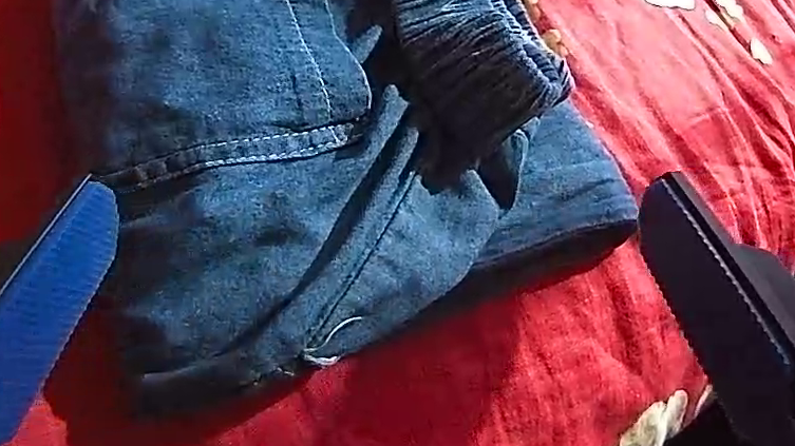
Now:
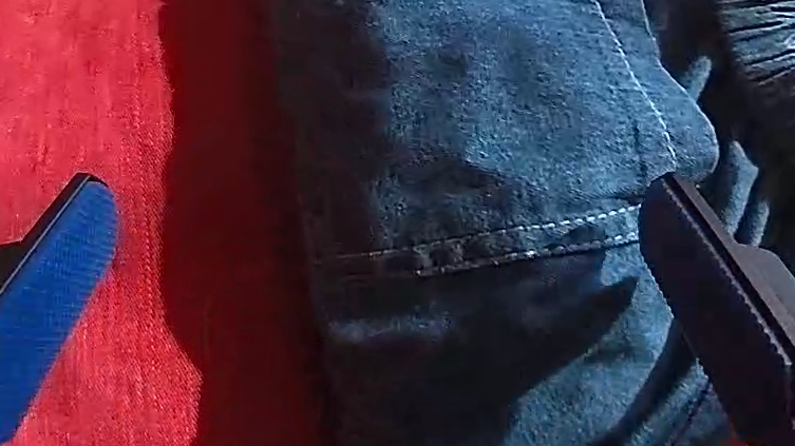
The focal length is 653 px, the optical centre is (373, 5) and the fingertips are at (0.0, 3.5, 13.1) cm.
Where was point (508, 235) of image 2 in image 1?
[193, 152]
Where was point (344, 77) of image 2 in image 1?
[93, 60]
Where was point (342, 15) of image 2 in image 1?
[93, 18]
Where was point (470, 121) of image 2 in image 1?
[169, 78]
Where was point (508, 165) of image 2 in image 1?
[193, 105]
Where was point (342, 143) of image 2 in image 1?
[91, 105]
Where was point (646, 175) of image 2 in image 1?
[303, 109]
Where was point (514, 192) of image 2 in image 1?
[197, 122]
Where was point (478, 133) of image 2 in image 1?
[174, 85]
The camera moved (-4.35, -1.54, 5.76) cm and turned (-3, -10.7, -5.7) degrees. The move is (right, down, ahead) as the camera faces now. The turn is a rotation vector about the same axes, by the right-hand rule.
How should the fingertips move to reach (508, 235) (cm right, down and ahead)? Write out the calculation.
In image 1: (193, 152)
Lens distortion: too large to triangulate
Depth ≈ 11.2 cm
Right of the camera ≈ 2.5 cm
Down from the camera ≈ 4.2 cm
From the fingertips = (right, down, depth) - fingertips = (2.5, 4.2, 11.2) - (0.0, 3.5, 13.1) = (2.5, 0.7, -1.9) cm
Is that point where the fingertips would close? maybe
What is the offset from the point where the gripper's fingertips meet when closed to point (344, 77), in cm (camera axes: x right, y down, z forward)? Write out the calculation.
In image 1: (93, 60)
Lens distortion: too large to triangulate
Depth ≈ 13.9 cm
Right of the camera = (x - centre x) · depth / focal length = (344 - 373) · 13.9 / 653 = -0.6 cm
Down from the camera = (y - centre y) · depth / focal length = (77 - 5) · 13.9 / 653 = 1.5 cm
From the fingertips = (right, down, depth) - fingertips = (-0.6, 1.5, 13.9) - (0.0, 3.5, 13.1) = (-0.6, -2.0, 0.8) cm
Is that point where the fingertips would close? maybe
